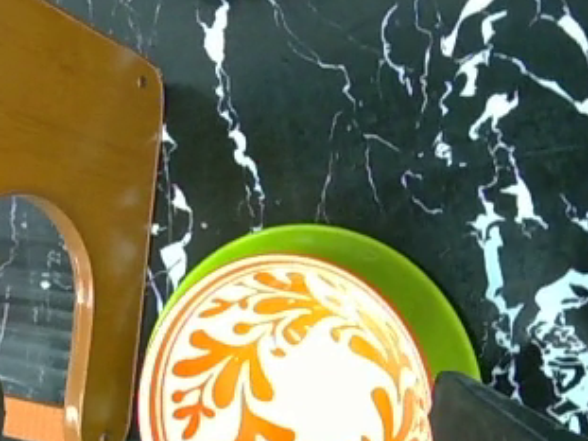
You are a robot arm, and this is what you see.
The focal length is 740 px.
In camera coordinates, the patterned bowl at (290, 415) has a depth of 30.4 centimeters.
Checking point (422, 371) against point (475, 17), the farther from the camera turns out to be point (475, 17).
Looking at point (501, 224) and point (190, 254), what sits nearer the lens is point (501, 224).
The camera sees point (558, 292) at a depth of 29.1 centimeters.
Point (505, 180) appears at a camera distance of 30.4 centimeters.
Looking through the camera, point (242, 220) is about 34.4 centimeters away.
